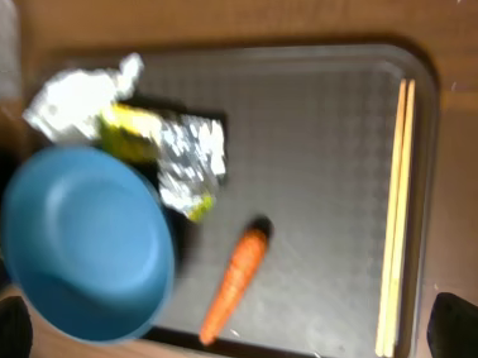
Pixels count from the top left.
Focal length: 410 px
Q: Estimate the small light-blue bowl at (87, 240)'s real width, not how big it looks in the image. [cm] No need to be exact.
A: 18 cm
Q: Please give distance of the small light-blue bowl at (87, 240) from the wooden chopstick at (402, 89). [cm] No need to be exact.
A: 35 cm
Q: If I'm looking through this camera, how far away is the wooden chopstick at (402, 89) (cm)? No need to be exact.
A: 33 cm
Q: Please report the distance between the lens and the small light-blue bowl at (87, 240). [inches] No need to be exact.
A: 18 in
